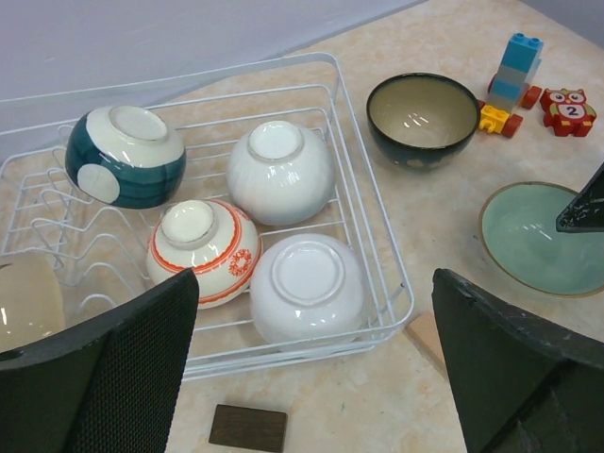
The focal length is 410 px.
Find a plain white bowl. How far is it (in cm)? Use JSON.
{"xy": [307, 282], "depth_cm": 32.9}
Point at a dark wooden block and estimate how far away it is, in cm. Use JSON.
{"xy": [248, 428], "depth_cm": 33.0}
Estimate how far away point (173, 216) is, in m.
0.357
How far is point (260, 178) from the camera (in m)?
0.391
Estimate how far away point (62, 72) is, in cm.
50.6
